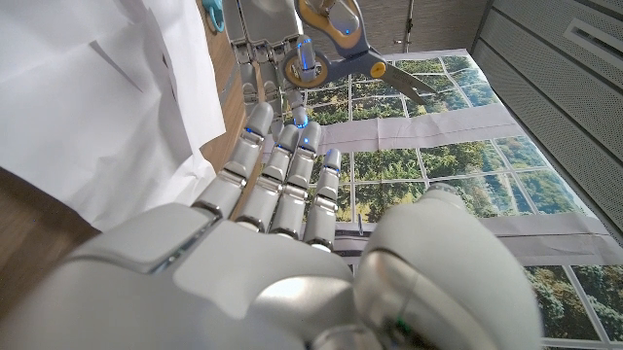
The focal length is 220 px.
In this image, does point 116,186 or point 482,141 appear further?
point 482,141

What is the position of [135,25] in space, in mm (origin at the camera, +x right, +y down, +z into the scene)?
(-223, -180, 269)

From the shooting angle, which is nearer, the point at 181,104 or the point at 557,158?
the point at 181,104

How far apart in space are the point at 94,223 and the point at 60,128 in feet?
0.27

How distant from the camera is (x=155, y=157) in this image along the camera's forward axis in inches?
11.79

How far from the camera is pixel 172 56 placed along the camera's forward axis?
13.40 inches

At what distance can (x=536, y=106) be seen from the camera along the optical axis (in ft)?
4.42

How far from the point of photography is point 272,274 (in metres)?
0.06

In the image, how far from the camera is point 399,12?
1.74m

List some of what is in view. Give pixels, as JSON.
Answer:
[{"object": "scissors", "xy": [341, 44]}]

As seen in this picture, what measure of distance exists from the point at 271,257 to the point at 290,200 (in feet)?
0.19

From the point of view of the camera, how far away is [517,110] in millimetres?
1480

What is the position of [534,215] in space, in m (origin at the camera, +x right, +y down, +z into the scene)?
(0.473, 0.066, 0.467)

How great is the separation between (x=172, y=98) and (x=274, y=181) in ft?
1.00

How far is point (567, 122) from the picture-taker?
1181 millimetres

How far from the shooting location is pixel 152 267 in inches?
2.10

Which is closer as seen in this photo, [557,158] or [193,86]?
[193,86]

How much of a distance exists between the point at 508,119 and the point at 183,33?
84.5 centimetres
